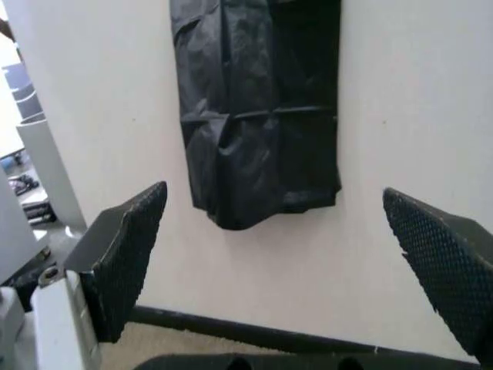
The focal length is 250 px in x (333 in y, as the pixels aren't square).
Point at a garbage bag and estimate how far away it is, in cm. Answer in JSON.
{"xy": [257, 61], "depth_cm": 38.3}
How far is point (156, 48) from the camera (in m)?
0.486
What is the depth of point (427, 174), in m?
0.414
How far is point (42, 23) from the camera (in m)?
0.547
